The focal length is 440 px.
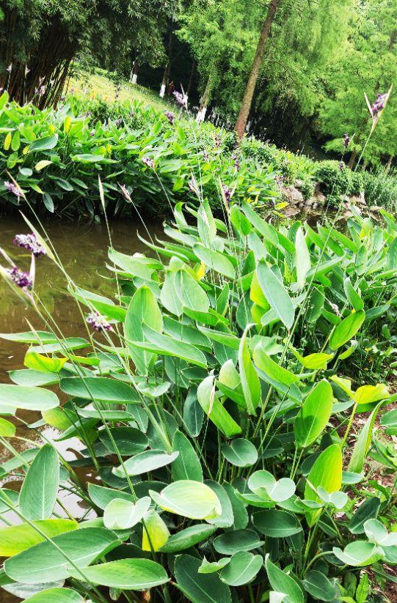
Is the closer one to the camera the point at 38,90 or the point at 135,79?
the point at 38,90

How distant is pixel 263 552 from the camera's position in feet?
3.67

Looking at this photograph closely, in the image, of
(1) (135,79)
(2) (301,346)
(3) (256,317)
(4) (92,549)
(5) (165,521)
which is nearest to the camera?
(4) (92,549)

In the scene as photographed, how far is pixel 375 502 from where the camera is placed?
1.06 m

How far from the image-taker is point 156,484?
1121 millimetres

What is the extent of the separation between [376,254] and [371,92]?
2273cm

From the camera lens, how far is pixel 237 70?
23.8 metres

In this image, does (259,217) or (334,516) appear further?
(259,217)

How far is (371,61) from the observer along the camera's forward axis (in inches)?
817

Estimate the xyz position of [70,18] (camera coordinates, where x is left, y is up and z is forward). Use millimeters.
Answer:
(2203, 4888, 7509)

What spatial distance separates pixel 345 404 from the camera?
128 centimetres

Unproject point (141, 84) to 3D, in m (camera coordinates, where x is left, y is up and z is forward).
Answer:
(4.32, 16.62, 33.39)

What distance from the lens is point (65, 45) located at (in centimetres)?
744

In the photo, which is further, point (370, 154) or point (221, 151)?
point (370, 154)

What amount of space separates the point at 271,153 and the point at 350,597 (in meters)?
11.7

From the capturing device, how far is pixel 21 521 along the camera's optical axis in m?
1.48

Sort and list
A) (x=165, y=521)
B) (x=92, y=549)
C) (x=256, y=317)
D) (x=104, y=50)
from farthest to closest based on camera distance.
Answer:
(x=104, y=50) > (x=256, y=317) > (x=165, y=521) > (x=92, y=549)

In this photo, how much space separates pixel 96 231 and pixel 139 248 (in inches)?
18.5

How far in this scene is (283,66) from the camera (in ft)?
59.4

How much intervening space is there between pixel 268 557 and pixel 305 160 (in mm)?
15487

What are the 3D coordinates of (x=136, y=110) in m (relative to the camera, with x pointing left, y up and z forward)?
(1.03, 3.20, 7.32)

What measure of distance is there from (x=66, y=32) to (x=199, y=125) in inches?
121

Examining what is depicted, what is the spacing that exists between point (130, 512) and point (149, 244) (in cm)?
131
